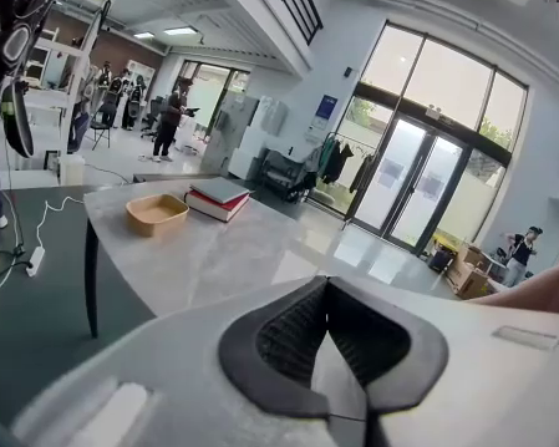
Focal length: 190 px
Prompt: What's the distance to the spot at 461,280 from the camera position? (in metres)
Response: 2.17

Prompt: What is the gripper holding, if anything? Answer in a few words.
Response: Nothing, it's empty

Prompt: the depth at the spot at 484,228? (in metres)
Response: 2.21

Prompt: The shallow tan tray located at 157,213 is how far from the camera? (in metres)
Response: 0.55

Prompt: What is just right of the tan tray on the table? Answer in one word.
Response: Books

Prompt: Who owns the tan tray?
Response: I can't tell who owns the tray from the photo.

